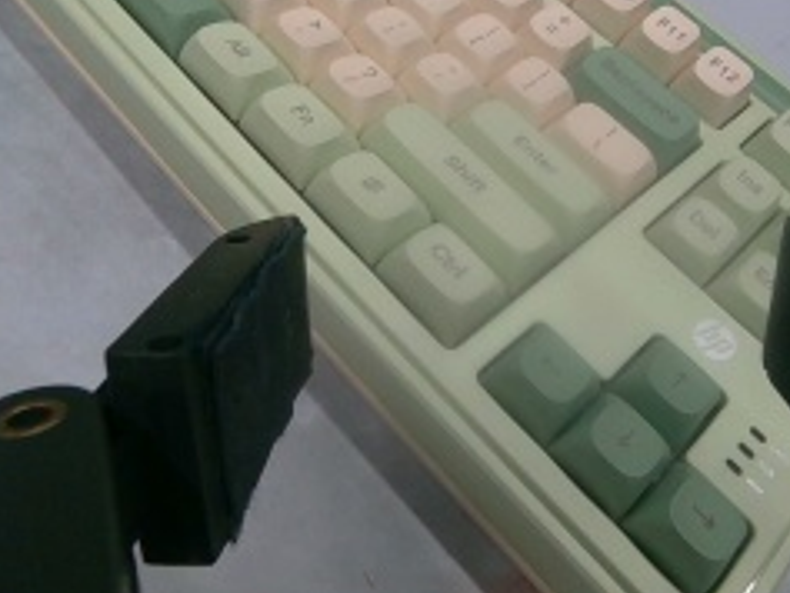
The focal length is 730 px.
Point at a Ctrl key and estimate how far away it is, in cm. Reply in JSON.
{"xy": [438, 271], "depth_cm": 14.5}
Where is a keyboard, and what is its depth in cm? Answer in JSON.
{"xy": [381, 58], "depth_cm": 17.8}
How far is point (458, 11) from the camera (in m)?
0.19
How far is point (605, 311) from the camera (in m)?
0.16
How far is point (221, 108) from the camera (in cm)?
16.4
